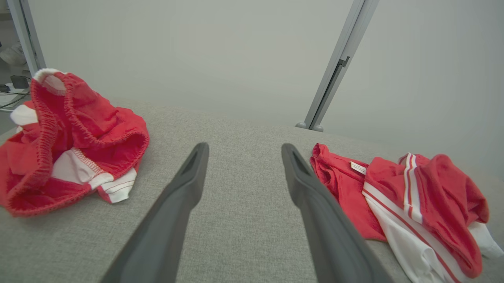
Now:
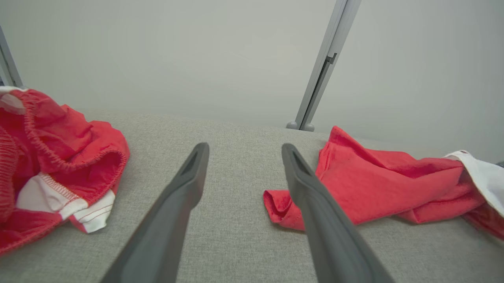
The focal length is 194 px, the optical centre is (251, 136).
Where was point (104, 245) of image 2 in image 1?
[125, 214]
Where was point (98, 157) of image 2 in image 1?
[124, 137]
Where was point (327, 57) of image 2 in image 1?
[340, 60]
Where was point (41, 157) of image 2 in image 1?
[75, 133]
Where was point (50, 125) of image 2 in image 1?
[83, 106]
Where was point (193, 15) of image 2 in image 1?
[212, 14]
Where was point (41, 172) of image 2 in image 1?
[73, 147]
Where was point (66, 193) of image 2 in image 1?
[94, 167]
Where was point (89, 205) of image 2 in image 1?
[114, 178]
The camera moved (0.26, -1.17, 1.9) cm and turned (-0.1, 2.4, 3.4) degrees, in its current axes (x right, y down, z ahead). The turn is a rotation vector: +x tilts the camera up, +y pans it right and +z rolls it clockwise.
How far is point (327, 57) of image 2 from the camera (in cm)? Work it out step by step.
In image 1: (340, 60)
Lens distortion: small
With the camera's turn undone = (340, 60) rotated by (0.1, -2.4, -3.4) degrees = (326, 56)
Disparity in x = 326 − 327 = -1 px, too small to triangulate
Depth by eye ≈ 62.8 cm
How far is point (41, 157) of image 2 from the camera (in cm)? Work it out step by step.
In image 1: (75, 133)
Lens distortion: too large to triangulate
Depth by eye ≈ 16.8 cm
